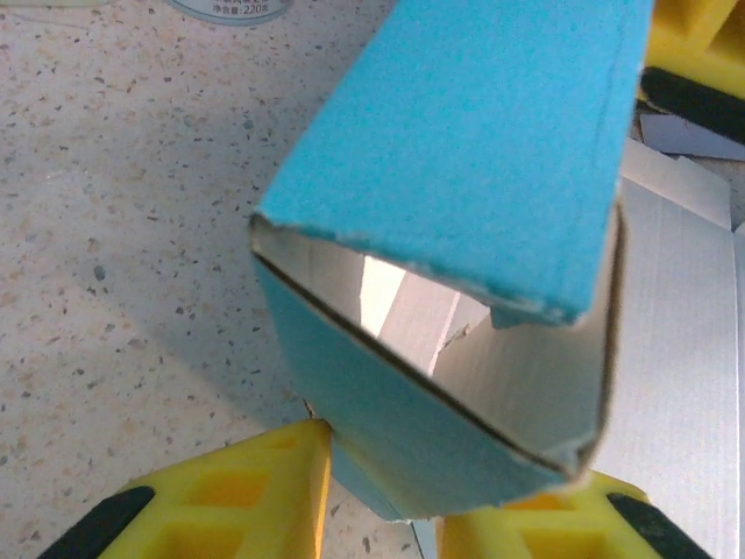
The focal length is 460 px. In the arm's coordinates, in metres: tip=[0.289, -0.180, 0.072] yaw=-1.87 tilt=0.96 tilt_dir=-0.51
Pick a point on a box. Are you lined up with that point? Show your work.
Box: pixel (466, 139)
Spot straight below the gripper: (378, 445)
Offset right in the image: about -0.012 m (measured in the arm's xy plane; from this camera angle, the point appears right of the landing spot)
Offset up in the image: about 0.018 m
Image right, in the arm's axes = (cos(yaw), sin(yaw)) = (cos(-1.87), sin(-1.87)) = (-0.295, -0.956)
Image up, in the arm's axes = (-sin(yaw), cos(yaw)) = (0.956, -0.295)
Move = offset right * image right + offset up * image up = -0.012 * (-0.295, -0.956) + 0.018 * (0.956, -0.295) = (0.021, 0.006) m
Goal = tip + move = (0.289, -0.180) + (0.021, 0.006) = (0.310, -0.174) m
Distance to move = sqrt(0.021^2 + 0.006^2) = 0.022 m
Lined up (within 0.02 m)? 0.022 >= 0.02, so no
